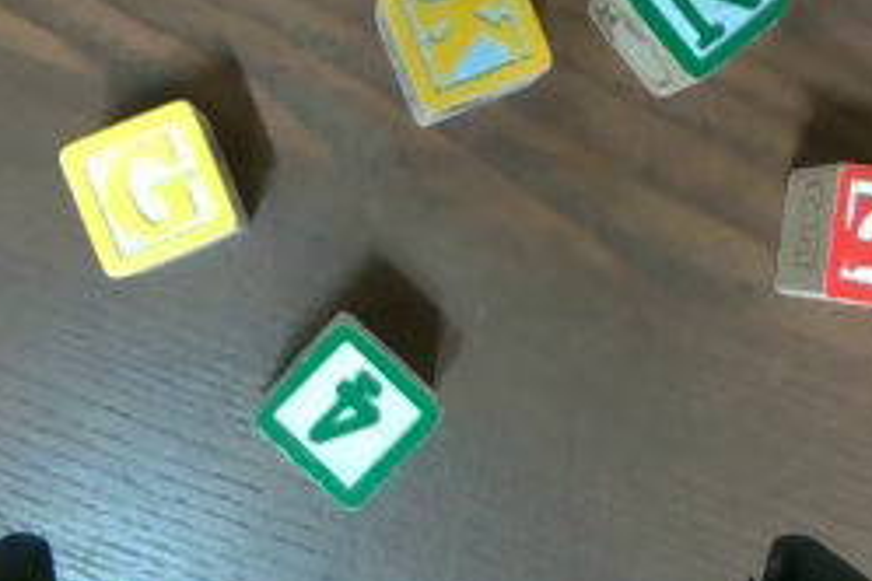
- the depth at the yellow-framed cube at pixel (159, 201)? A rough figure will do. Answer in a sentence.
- Seen from the camera, the yellow-framed cube at pixel (159, 201) lies at a depth of 0.24 meters.
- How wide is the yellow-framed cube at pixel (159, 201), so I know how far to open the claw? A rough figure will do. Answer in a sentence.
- The yellow-framed cube at pixel (159, 201) is approximately 0.03 meters in width.
